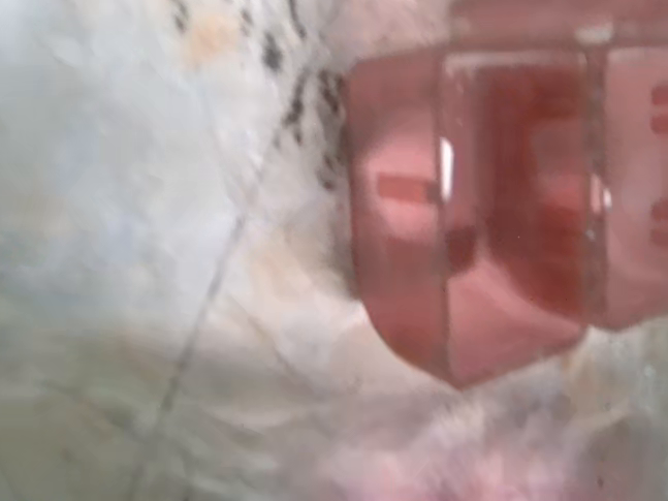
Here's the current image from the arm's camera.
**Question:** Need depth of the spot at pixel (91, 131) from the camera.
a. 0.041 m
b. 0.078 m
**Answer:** b.

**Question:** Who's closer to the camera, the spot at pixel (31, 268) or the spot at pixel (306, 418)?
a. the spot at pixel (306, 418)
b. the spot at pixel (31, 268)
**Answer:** b.

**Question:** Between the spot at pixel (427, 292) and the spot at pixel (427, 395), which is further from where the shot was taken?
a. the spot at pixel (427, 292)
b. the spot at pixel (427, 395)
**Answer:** b.

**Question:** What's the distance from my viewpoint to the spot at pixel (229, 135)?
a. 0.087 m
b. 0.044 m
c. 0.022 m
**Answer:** a.

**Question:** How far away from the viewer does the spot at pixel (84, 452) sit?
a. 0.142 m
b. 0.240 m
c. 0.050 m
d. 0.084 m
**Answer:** d.

